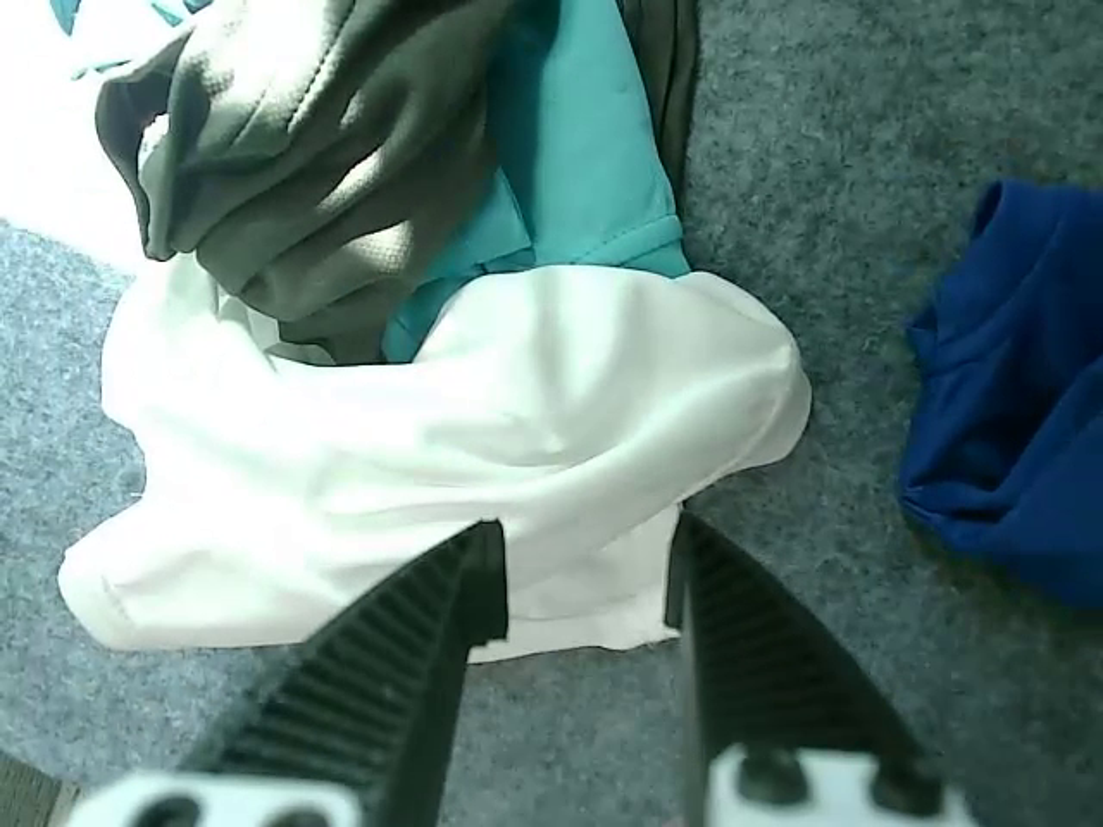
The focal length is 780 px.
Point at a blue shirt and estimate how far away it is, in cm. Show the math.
Location: (1017, 395)
Endpoints: (1001, 181), (1001, 565)
Span in pixels = 565 - 181 = 384 px
True span ≈ 11.1 cm
Distance from the camera = focal length * true span / span in pixels = 780 * 11.1 / 384 = 22.5 cm
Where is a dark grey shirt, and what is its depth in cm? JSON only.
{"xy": [309, 123], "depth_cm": 16.9}
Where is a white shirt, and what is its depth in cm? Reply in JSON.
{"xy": [429, 414], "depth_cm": 19.0}
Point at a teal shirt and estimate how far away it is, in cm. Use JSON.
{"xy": [579, 157], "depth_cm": 22.7}
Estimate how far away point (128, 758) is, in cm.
28.9
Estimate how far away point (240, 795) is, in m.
0.074
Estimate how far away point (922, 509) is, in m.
0.241
